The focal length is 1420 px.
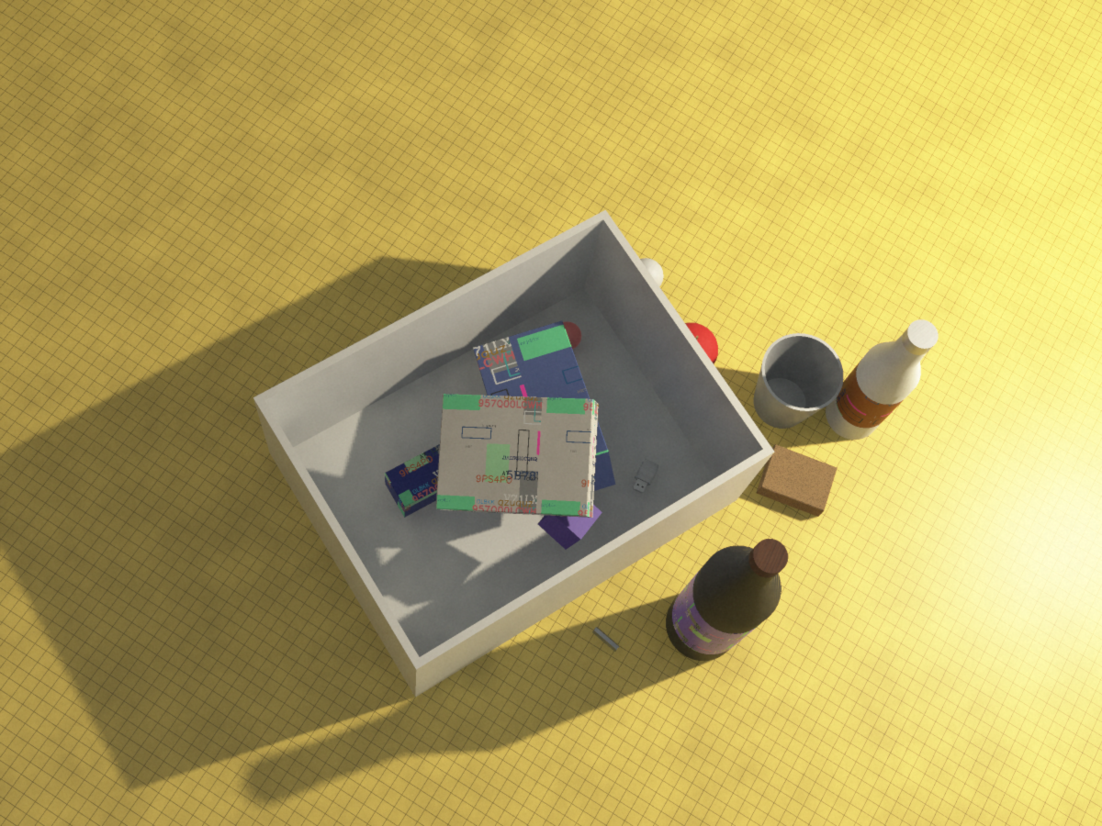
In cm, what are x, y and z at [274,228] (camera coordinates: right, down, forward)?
(-30.9, -20.5, 158.4)

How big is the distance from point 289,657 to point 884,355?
0.668 metres

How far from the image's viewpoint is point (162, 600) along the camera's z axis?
1435mm

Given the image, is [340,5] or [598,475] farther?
[340,5]

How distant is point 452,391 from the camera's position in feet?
5.041

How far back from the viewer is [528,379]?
1437 mm

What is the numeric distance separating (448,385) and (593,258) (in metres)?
0.208

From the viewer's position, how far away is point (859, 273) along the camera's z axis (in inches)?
64.37

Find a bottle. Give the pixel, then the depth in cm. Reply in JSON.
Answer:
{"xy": [881, 382], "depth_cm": 142.6}

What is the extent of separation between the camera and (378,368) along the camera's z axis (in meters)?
1.439

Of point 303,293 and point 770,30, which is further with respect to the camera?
point 770,30

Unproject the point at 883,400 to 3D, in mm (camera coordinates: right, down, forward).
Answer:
(340, -13, 1448)

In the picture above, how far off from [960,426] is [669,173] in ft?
1.441

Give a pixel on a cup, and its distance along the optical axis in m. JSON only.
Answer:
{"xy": [796, 380], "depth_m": 1.571}

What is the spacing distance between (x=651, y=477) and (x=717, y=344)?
0.539ft

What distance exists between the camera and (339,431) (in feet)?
4.952

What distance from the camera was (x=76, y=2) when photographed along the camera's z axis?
1.657m

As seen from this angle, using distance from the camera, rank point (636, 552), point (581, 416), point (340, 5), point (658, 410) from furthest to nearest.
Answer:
point (340, 5)
point (658, 410)
point (636, 552)
point (581, 416)

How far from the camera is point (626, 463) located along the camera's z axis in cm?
152.8
